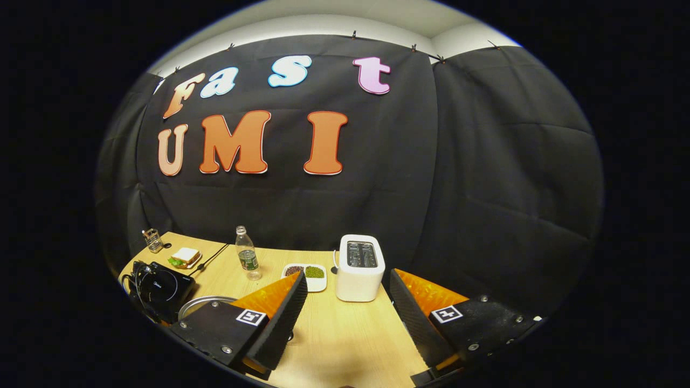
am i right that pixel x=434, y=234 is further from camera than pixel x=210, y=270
Yes.
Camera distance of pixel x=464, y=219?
Around 57.5 cm.
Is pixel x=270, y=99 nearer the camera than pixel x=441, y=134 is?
Yes.
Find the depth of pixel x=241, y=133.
Maybe 52.5 cm.
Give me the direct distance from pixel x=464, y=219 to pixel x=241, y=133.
92.5 cm or so.
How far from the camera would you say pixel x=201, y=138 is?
50.3 cm or so.
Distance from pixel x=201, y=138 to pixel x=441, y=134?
Approximately 106.7 cm.
